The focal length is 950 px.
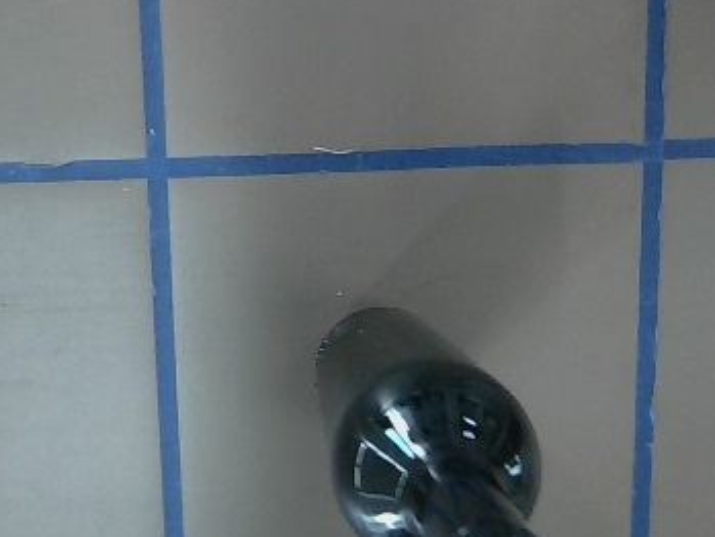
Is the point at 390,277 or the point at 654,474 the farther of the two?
the point at 654,474

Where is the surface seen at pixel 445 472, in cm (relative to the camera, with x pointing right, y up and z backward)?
(2.7, -6.4, -30.5)

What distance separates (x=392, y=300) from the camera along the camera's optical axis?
47.5 cm

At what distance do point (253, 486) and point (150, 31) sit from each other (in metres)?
0.232

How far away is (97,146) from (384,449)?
0.720 ft

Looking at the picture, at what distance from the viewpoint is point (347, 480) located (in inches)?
12.88

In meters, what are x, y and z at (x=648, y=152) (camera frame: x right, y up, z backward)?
(0.140, 0.056, -0.476)

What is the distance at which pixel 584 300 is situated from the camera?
0.485 meters

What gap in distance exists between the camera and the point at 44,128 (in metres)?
0.442

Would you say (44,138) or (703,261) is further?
(703,261)

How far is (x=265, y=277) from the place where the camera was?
46.6 cm

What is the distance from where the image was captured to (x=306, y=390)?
478mm

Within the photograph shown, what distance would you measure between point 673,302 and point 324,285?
0.174m

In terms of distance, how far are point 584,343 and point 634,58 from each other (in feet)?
0.463

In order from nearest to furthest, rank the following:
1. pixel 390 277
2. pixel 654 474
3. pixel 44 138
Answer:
pixel 44 138 < pixel 390 277 < pixel 654 474

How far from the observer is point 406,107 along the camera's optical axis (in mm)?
459

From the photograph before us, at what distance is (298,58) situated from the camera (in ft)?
1.475

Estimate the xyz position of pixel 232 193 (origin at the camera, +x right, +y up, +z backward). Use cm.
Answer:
(-6.1, 3.6, -45.7)

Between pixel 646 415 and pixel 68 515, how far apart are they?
11.75 inches

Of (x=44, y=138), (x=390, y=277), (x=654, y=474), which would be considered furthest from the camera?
(x=654, y=474)

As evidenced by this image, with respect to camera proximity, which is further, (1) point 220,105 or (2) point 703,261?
(2) point 703,261

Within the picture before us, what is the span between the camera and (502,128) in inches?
18.34

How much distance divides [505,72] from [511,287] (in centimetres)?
10.5
